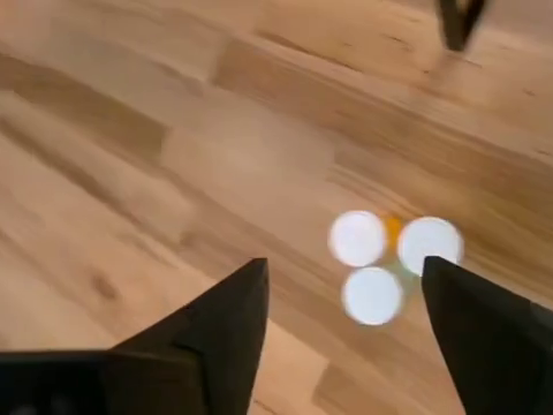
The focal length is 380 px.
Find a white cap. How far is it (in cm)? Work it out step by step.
Location: (430, 238)
Endpoints: (397, 253), (460, 234)
Apparent size = √((460 - 397)² + (253 - 234)²) = 66 px
Physical size ≈ 2.8 cm
Distance from the camera = focal length · physical size / apparent size = 380 · 2.8 / 66 = 16.1 cm
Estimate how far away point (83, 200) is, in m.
0.33
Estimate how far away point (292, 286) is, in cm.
25.3
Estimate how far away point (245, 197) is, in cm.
26.7
